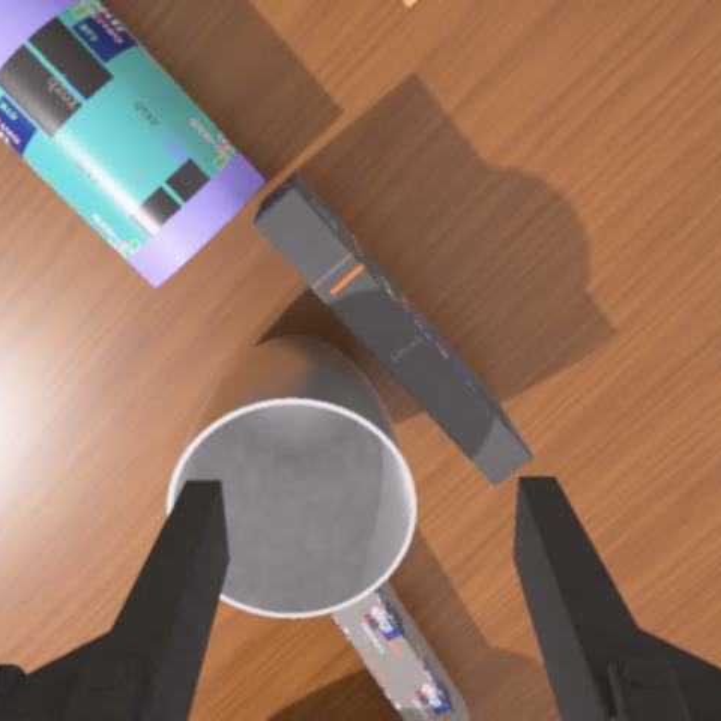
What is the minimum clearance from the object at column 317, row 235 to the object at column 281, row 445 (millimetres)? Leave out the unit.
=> 10
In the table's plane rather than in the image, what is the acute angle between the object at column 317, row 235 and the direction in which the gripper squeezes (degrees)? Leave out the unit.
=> 50
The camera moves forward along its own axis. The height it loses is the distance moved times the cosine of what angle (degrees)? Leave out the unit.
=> 19
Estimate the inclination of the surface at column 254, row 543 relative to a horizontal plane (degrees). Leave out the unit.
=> 87
